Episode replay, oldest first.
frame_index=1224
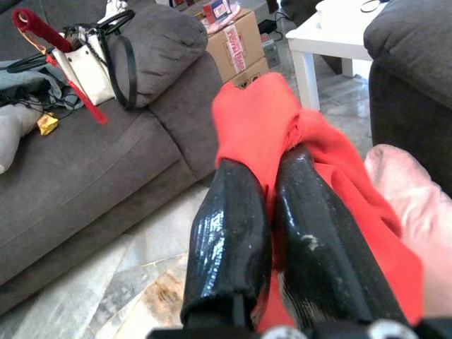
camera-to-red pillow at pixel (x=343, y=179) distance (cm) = 10.6
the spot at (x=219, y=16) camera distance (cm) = 91.6
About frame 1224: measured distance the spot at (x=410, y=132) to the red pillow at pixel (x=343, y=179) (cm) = 47.3
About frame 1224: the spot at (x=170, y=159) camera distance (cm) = 83.1
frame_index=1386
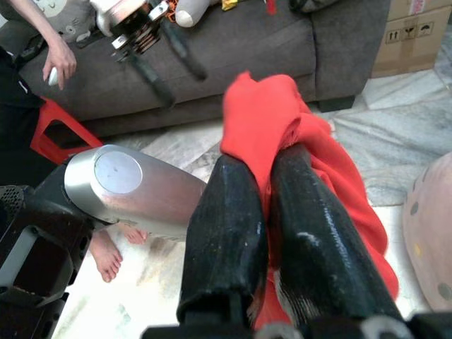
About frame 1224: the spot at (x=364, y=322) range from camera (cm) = 5.6
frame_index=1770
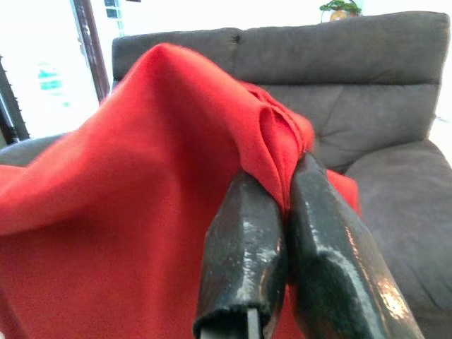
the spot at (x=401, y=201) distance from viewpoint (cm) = 61.9
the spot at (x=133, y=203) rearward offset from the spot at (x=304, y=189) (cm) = 3.3
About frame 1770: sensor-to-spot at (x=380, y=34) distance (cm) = 85.4
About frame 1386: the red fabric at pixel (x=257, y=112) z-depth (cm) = 8.2
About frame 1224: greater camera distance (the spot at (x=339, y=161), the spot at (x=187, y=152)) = spot at (x=187, y=152)
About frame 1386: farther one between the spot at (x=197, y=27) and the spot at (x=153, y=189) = spot at (x=197, y=27)
